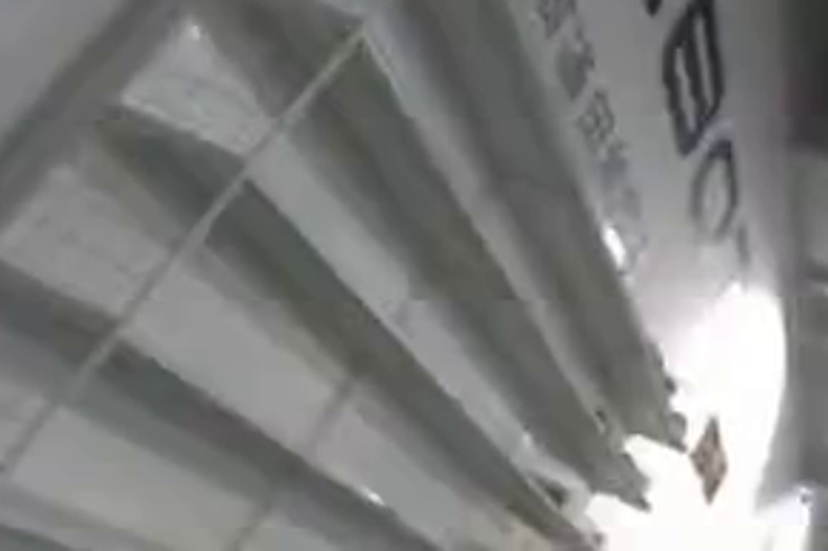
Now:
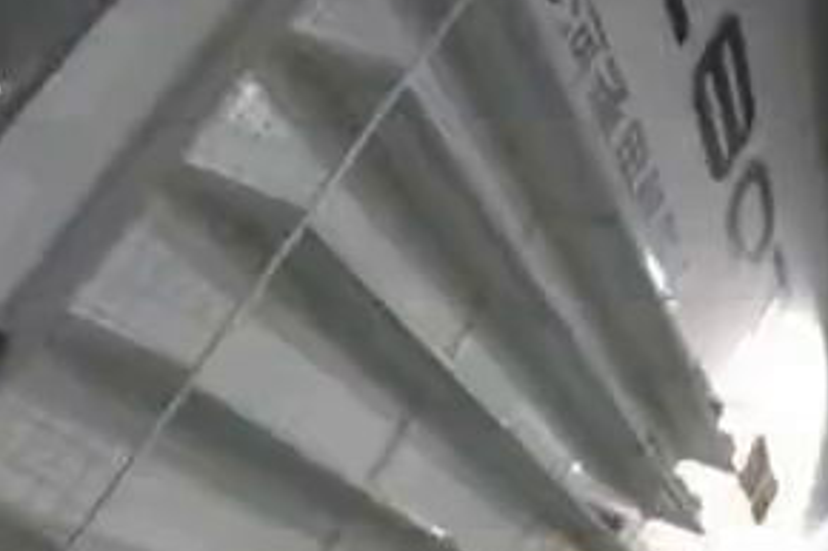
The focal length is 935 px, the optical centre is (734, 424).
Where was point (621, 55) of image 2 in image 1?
[589, 22]
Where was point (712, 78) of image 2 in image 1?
[682, 52]
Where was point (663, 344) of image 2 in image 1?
[619, 318]
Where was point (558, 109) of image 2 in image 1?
[519, 75]
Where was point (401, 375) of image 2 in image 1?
[343, 338]
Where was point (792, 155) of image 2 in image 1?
[759, 136]
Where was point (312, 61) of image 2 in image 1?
[262, 7]
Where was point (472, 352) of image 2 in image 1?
[420, 318]
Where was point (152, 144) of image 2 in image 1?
[84, 82]
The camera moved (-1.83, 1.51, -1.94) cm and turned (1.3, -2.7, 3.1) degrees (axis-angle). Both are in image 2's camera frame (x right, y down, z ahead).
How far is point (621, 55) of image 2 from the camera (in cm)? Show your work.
Same point in image 1: (589, 22)
Lens distortion: small
Without the rotation = (589, 22) rotated by (-1.3, 2.7, -3.1) degrees = (614, 57)
Parallax in x = 614 - 621 = -7 px, too small to triangulate
Depth ≈ 289.6 cm
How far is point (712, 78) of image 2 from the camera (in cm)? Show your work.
Same point in image 1: (682, 52)
Lens distortion: small
Without the rotation = (682, 52) rotated by (-1.3, 2.7, -3.1) degrees = (707, 79)
Parallax in x = 707 - 712 = -5 px, too small to triangulate
Depth ≈ 353.3 cm
